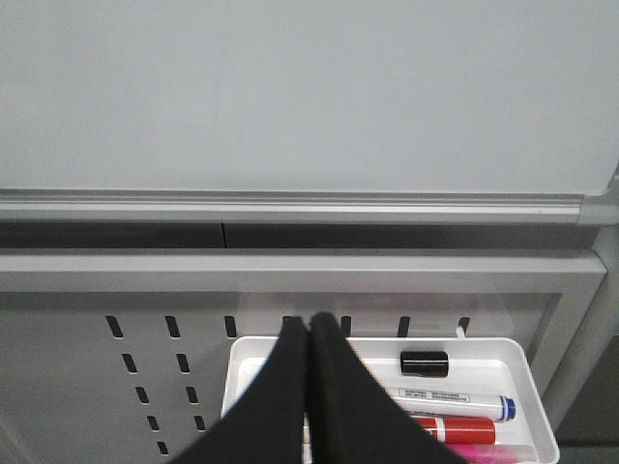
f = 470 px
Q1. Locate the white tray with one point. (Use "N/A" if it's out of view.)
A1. x=527, y=362

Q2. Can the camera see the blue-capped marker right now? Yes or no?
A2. Yes

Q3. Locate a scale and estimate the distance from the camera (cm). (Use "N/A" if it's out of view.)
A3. N/A

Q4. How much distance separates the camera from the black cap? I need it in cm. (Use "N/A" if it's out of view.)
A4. 32.2

